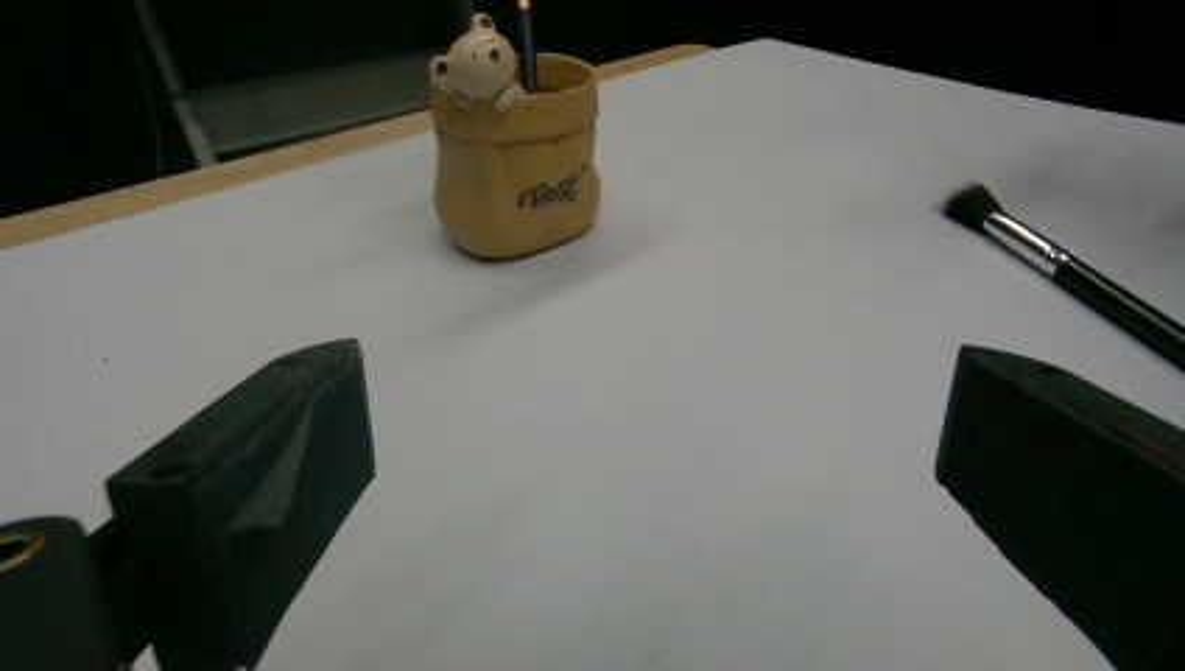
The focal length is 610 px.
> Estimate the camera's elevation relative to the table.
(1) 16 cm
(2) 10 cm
1
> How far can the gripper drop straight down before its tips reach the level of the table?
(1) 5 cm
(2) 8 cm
2
